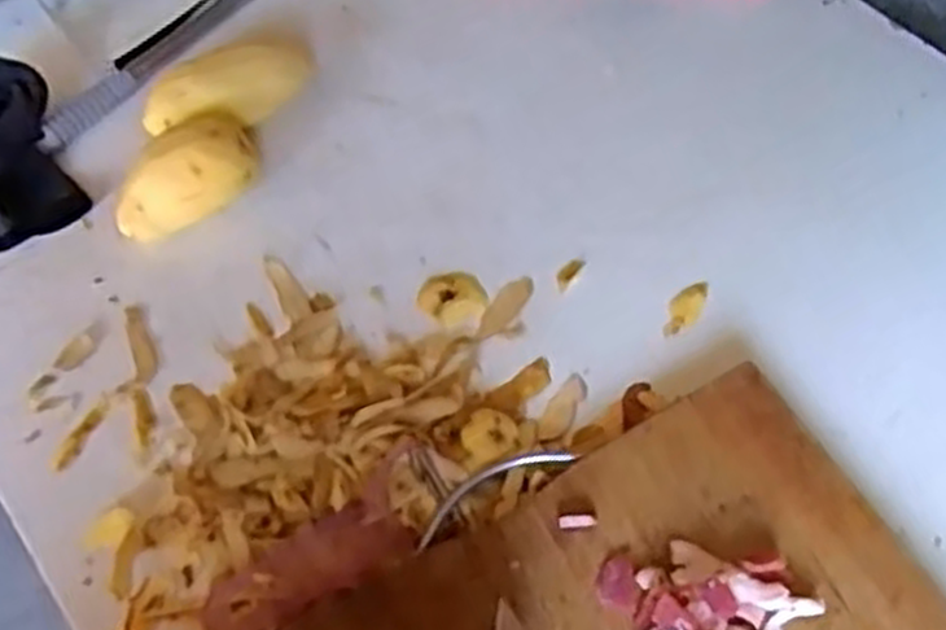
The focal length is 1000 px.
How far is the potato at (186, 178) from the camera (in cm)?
67.5
